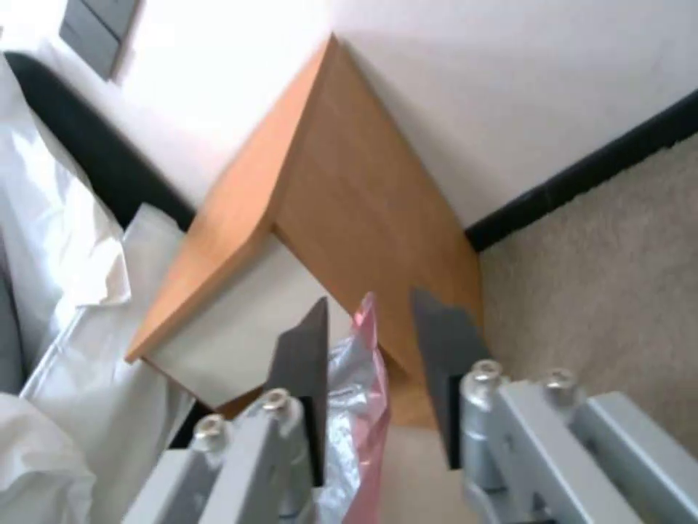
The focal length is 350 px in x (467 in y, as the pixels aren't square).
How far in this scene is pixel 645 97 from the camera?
1.688 feet

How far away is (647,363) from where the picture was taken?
17.64 inches

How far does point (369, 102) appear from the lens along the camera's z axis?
554mm

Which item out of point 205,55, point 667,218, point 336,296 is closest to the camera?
point 336,296

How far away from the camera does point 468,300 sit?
63.2cm

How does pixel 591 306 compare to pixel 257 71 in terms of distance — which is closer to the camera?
pixel 591 306

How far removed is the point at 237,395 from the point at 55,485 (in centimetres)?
24.0

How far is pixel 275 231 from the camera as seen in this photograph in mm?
341

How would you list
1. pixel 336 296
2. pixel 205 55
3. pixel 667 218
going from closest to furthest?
pixel 336 296 < pixel 667 218 < pixel 205 55

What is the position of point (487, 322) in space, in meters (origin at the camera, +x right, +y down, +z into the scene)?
(0.253, 0.081, 0.646)

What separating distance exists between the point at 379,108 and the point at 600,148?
0.365m

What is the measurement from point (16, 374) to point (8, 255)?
15.9cm

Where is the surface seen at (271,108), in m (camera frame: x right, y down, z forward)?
(-0.141, -0.210, 0.638)

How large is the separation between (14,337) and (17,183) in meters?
0.208

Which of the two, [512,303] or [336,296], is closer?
[336,296]

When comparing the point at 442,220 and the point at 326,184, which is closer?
the point at 326,184

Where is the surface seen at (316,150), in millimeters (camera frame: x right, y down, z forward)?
(-39, -100, 417)

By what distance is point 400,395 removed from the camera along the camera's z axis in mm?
617

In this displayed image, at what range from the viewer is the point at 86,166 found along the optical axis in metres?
0.695

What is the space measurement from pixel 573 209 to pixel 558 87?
175 millimetres

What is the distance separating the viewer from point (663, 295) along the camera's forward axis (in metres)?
0.469

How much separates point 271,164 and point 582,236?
515 mm

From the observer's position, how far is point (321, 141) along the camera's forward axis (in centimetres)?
42.9
